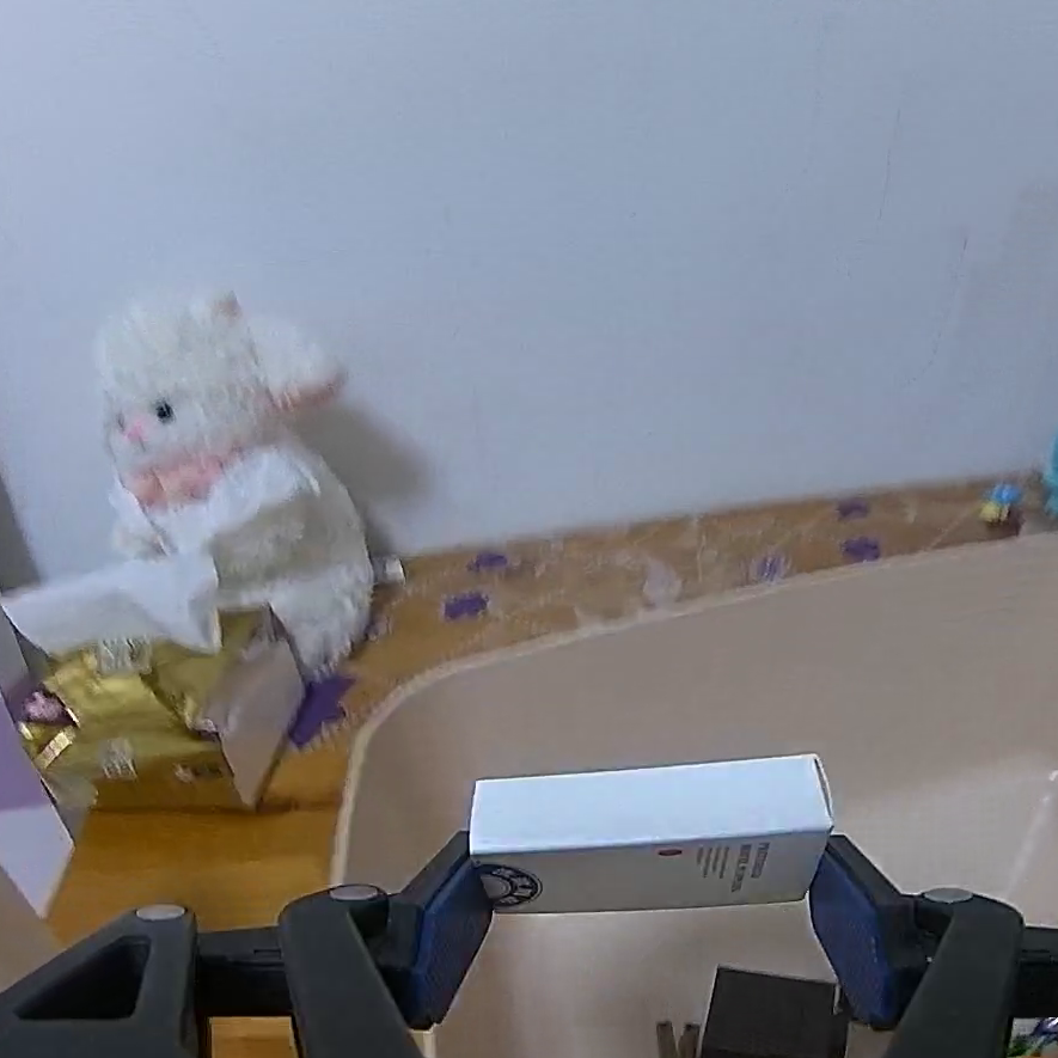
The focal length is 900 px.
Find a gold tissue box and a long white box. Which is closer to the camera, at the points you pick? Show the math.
Gold tissue box: at (157, 703), depth ≈ 39.2 cm
Long white box: at (646, 845), depth ≈ 13.3 cm
Compare the depths: 13.3 < 39.2
Closer to the camera: long white box
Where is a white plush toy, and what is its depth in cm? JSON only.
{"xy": [234, 483], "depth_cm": 42.8}
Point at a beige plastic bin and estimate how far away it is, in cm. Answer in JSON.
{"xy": [905, 648], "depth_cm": 32.5}
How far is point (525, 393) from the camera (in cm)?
55.0
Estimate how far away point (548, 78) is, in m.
0.440
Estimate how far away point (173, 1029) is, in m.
0.068
